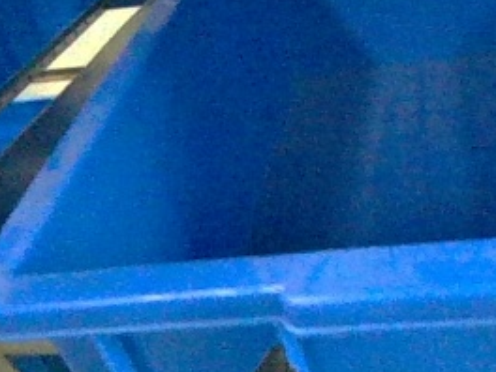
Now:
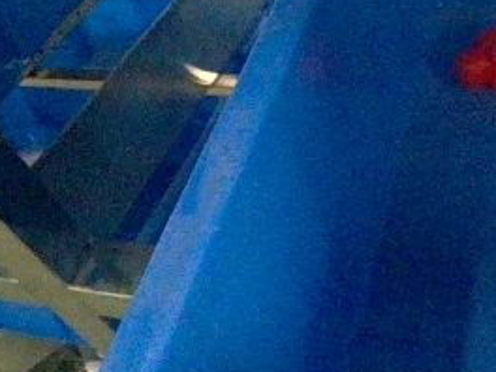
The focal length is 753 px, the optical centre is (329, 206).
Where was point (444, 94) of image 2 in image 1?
[300, 139]
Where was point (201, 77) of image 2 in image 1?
hidden
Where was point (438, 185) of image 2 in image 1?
[296, 205]
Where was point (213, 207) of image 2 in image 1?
[71, 164]
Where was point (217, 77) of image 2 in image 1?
hidden
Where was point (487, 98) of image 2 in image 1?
[336, 138]
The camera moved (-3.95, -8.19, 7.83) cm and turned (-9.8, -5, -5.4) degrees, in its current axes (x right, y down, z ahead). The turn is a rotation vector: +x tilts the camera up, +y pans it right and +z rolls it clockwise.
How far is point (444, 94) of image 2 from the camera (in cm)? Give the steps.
In image 1: (300, 139)
Lens distortion: small
With the camera's turn undone = (300, 139) rotated by (9.8, 5, 5.4) degrees = (379, 6)
Disparity in y = 6 − 94 = -88 px
Pixels from centre = 6 − 206 = -200 px
Depth = (focal length × move down − pixels from centre × move ahead) ÷ disparity = (753 × (-8.19) − (-200) × 7.83) ÷ (-88) = (-6167.07 − (-1566)) ÷ (-88) = -4601.07 ÷ (-88) = 52.3 cm
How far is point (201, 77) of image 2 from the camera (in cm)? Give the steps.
In image 1: hidden, so can't triangulate
Depth ≈ 63.2 cm
